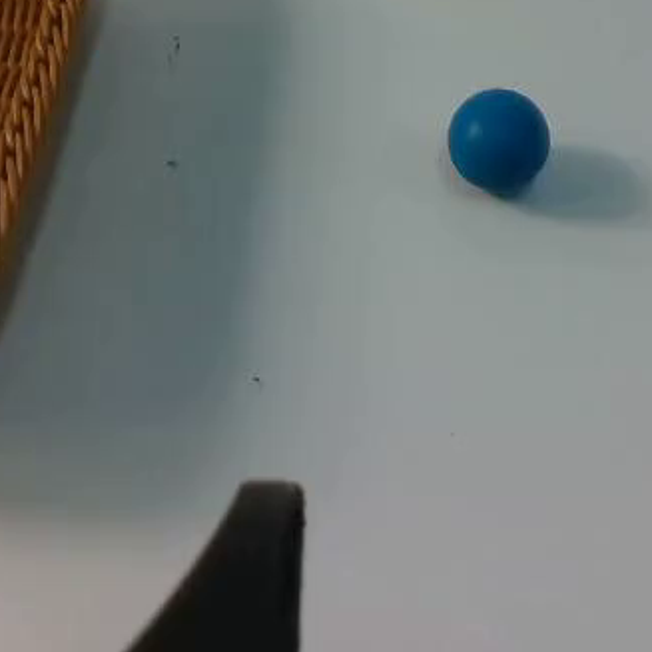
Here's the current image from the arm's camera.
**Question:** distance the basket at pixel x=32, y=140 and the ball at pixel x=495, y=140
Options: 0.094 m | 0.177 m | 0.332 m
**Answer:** 0.177 m

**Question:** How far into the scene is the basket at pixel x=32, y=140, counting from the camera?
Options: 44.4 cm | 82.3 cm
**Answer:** 44.4 cm

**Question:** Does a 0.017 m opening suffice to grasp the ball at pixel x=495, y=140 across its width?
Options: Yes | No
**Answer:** No

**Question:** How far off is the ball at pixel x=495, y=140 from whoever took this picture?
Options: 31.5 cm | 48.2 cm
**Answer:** 48.2 cm

